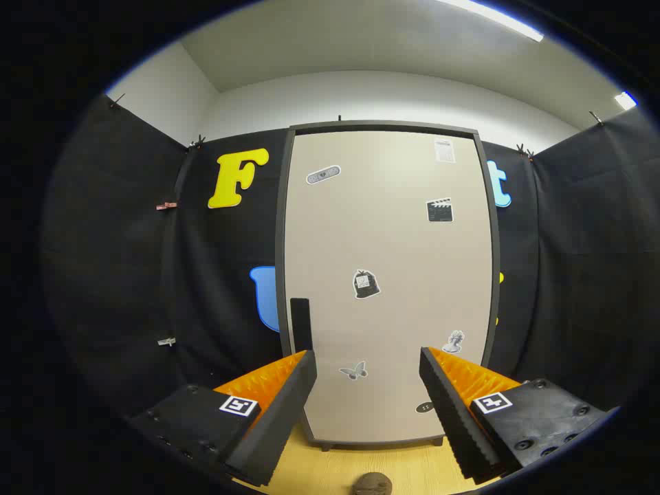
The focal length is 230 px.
The shoe cabinet near (x=387, y=275) has a depth from the camera of 13 inches.
The distance separating the shoe cabinet near (x=387, y=275) and pixel (x=459, y=205) is roughly 7 inches.
Pixel (x=254, y=355) and pixel (x=506, y=254) are 44 inches apart.
Along the optical axis, pixel (x=254, y=296) is offset behind pixel (x=335, y=267) by 18 inches.
Pixel (x=254, y=355) sits 30 inches from the camera.
From the lens, pixel (x=366, y=320) is about 13 inches away.
Of pixel (x=459, y=205) and pixel (x=506, y=254), the more remote from the camera is pixel (x=506, y=254).
The camera depth at pixel (x=536, y=160) is 27 inches.
